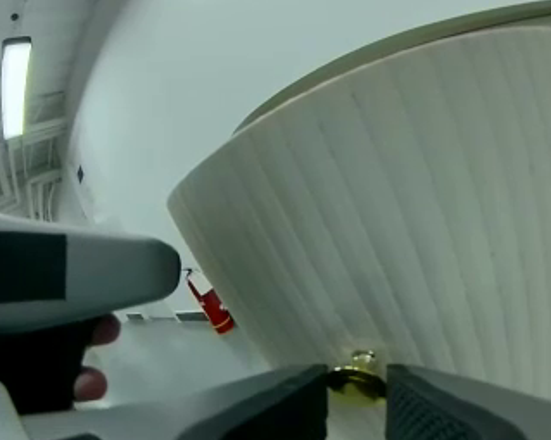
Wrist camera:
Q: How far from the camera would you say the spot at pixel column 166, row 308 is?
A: 2.564 m
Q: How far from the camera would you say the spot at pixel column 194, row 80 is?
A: 1.181 m
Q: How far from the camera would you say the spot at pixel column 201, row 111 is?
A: 1.220 m
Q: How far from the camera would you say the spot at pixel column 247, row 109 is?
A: 1.056 m
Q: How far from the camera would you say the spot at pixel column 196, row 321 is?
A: 2.224 m
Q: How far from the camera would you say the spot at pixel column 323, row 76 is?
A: 0.218 m
